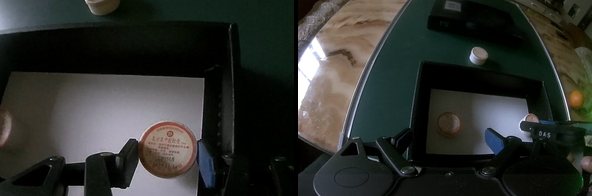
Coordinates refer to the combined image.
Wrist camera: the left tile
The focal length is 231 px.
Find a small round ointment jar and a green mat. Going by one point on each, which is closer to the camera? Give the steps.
Small round ointment jar: pixel (168, 148), depth: about 13.7 cm
Green mat: pixel (277, 1), depth: about 24.3 cm
Compare the depths: 13.7 < 24.3
Closer: small round ointment jar
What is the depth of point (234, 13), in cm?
23.7
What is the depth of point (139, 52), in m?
0.191
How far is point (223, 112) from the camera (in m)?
0.158
